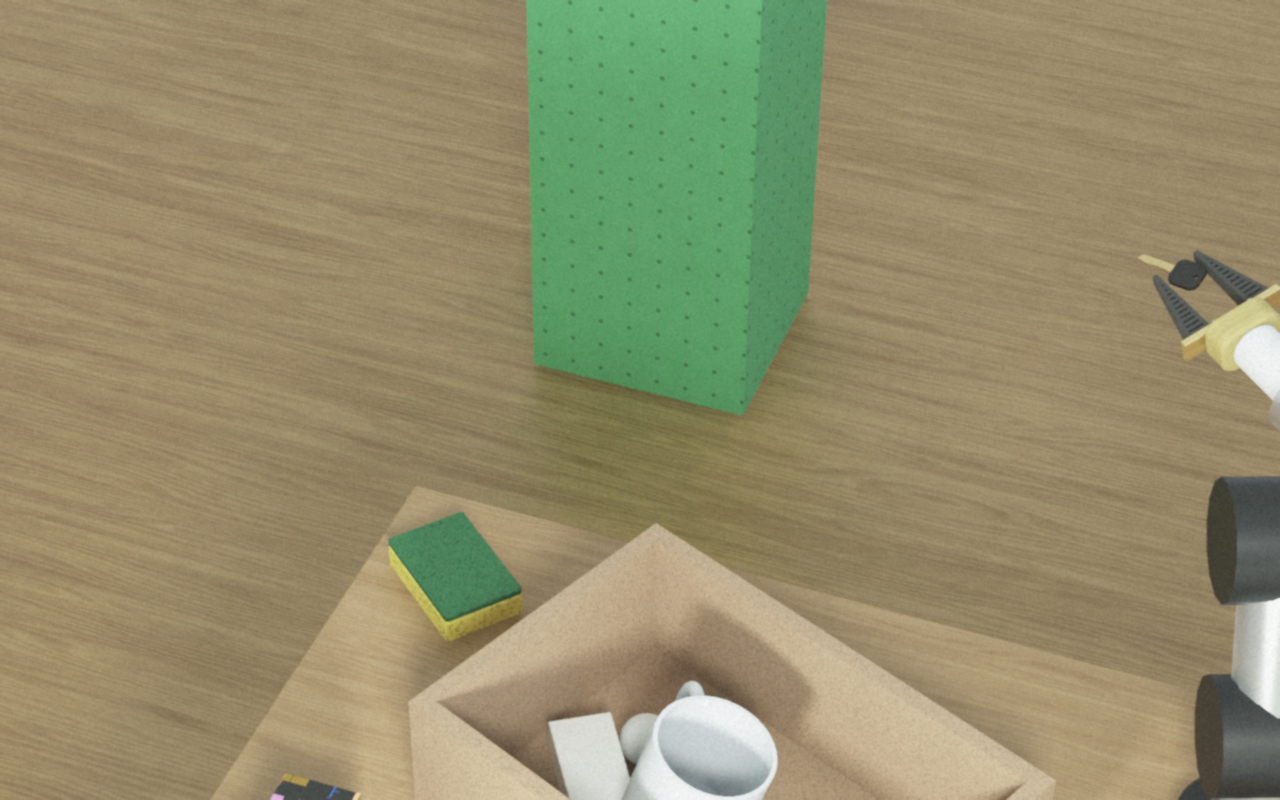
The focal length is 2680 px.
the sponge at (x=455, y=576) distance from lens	2.15 m
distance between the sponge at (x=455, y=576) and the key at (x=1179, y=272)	0.64 m
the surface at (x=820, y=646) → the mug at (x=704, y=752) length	0.11 m
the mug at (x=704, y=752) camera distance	1.96 m
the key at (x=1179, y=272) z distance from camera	2.18 m
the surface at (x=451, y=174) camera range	3.86 m
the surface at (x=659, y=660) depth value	2.11 m
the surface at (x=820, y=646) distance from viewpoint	1.96 m
